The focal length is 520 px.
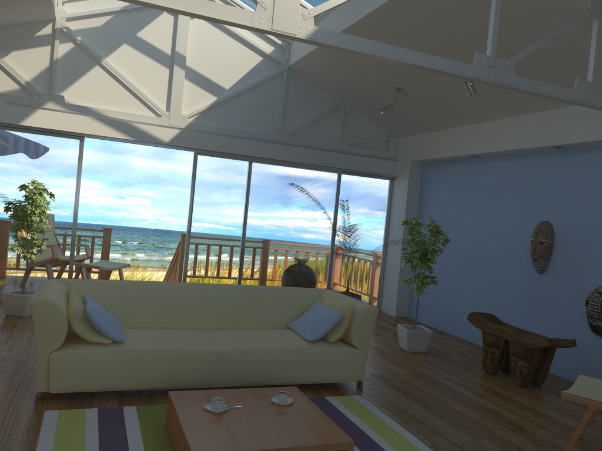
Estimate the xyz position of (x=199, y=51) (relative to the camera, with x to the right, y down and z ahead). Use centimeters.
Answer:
(-127, -217, 651)

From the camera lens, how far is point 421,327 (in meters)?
5.59

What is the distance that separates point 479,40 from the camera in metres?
4.53

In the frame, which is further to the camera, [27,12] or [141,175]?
[141,175]

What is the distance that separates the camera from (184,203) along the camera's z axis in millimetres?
12957

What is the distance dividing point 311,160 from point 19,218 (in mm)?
3572

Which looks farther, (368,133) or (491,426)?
(368,133)

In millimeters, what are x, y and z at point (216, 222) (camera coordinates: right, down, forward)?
(-1089, -34, 6682)

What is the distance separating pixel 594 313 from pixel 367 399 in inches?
87.0

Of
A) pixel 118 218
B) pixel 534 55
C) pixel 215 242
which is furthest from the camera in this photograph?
pixel 118 218

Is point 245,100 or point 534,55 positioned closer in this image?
point 534,55

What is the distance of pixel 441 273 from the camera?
6.75 meters

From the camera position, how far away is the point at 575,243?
16.2 ft

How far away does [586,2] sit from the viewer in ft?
11.8

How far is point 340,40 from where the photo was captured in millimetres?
2860

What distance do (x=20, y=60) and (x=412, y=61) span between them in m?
4.75

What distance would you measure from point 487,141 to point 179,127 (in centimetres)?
365

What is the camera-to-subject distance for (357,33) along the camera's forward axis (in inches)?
210

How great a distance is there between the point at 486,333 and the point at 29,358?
3.94 m

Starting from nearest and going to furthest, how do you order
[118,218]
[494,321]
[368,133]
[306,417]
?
[306,417] < [494,321] < [368,133] < [118,218]

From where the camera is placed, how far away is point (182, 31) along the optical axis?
20.9 ft

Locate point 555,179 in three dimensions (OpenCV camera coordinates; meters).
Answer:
(2.54, -0.46, 5.21)

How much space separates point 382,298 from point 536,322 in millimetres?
2666
